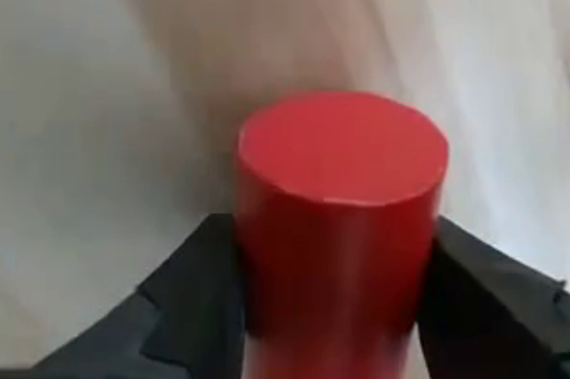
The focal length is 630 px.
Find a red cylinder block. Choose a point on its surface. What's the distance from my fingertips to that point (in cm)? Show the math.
Where the fingertips would meet: at (331, 239), depth ≈ 10.9 cm
Red cylinder block: at (341, 151), depth ≈ 8.9 cm
Ahead = object depth - fingertip depth = 8.9 - 10.9 = -2.0 cm
Right of the fingertips ≈ -0.1 cm
Down from the fingertips ≈ -1.6 cm
Straight-line distance = sqrt(ahead^2 + right^2 + down^2) = sqrt((-2.0)^2 + (-0.1)^2 + (-1.6)^2) = 2.6 cm
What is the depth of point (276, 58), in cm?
10.4
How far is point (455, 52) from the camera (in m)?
0.110
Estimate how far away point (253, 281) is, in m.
0.092
